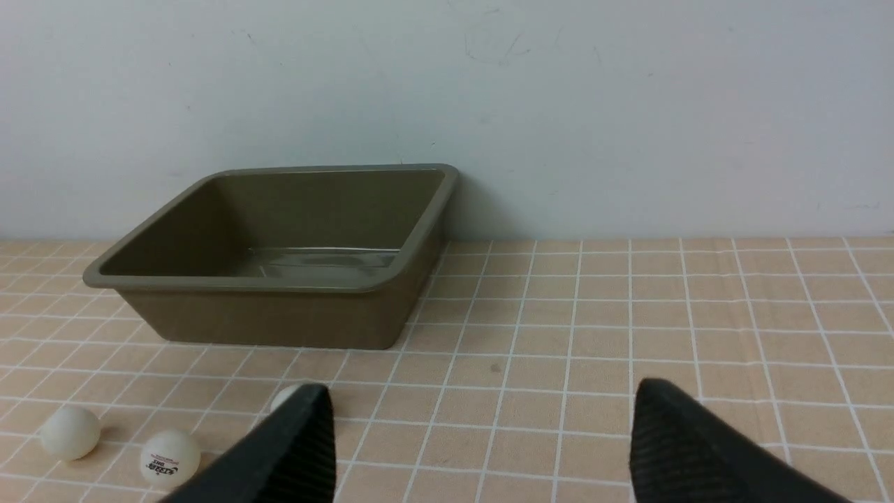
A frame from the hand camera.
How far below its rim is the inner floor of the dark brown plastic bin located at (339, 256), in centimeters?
approximately 9.1 cm
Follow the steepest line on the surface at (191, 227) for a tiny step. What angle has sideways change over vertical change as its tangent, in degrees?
approximately 11 deg
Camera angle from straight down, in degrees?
approximately 60 deg
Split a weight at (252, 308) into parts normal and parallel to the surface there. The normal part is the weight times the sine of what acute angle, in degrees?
approximately 15 deg
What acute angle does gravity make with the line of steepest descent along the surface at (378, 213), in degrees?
approximately 7 deg
